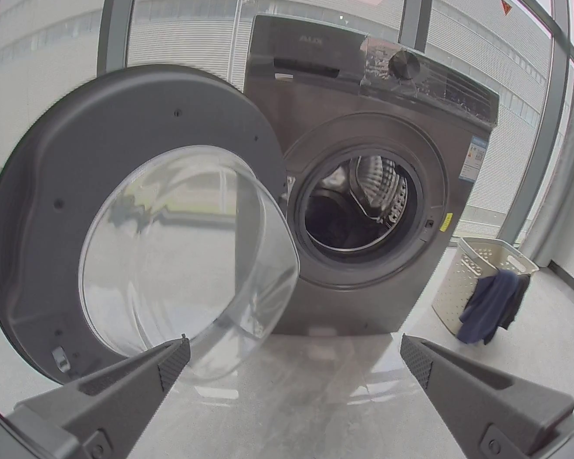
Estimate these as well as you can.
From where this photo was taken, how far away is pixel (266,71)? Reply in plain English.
I'd say 13.9 in.
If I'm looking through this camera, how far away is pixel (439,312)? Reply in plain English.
Somewhere near 33.1 in.
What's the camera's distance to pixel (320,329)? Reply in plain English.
Maybe 27.6 in.
